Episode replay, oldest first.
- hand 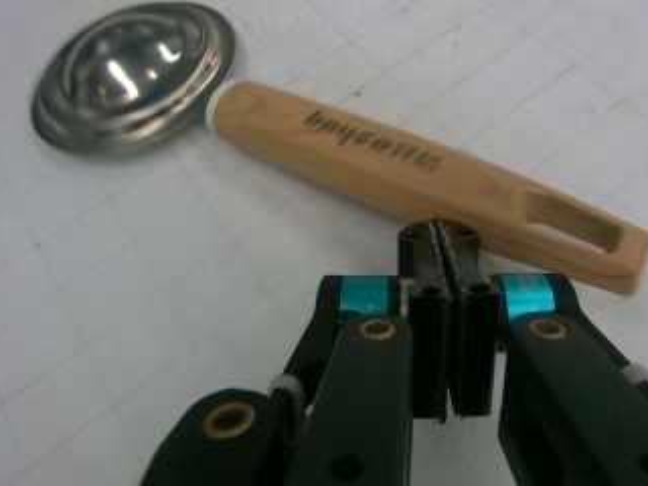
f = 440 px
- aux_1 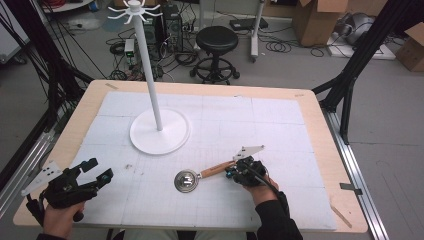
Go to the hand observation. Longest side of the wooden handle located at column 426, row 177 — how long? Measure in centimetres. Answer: around 12.2 centimeters
